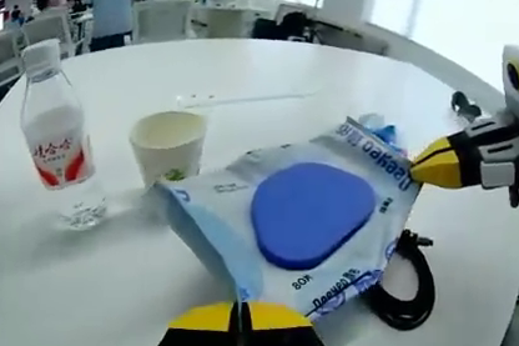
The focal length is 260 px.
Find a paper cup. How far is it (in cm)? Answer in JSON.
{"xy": [169, 138], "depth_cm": 26.0}
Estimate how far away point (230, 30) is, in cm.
292.3
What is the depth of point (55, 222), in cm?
23.7
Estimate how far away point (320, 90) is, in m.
0.582
